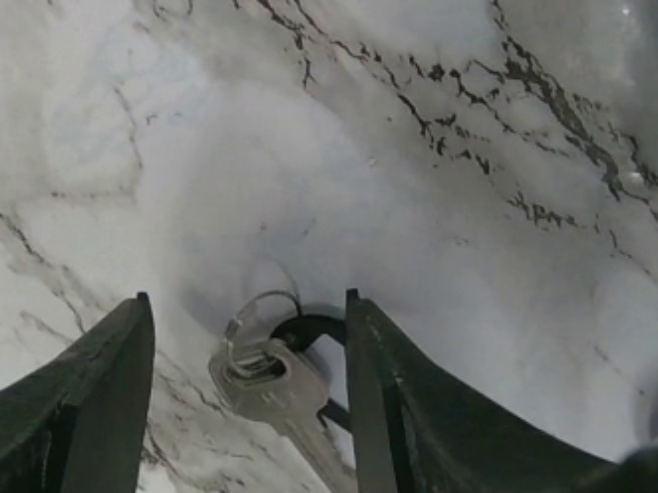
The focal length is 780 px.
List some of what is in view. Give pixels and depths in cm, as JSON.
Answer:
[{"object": "silver key", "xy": [293, 404], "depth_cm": 17.0}]

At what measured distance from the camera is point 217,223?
0.497 feet

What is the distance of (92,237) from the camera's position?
157mm

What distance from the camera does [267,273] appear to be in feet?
0.510

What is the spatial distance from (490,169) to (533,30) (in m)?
0.025

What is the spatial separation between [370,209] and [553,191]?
0.032 metres

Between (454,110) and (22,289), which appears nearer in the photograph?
(454,110)

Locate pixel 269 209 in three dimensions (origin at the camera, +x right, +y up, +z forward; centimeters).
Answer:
(-1.2, 0.7, 14.8)

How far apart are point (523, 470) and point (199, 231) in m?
0.095

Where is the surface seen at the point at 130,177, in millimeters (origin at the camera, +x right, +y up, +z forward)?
(-39, 13, 149)

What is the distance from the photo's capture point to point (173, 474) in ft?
0.616

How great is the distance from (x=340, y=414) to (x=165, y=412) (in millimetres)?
41

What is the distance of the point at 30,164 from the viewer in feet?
0.493

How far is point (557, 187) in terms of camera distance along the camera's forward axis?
0.138 metres

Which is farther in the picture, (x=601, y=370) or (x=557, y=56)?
(x=601, y=370)

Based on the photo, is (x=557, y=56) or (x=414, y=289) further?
(x=414, y=289)

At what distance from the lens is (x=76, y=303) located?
0.545 ft

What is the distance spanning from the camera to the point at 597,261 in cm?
14.5
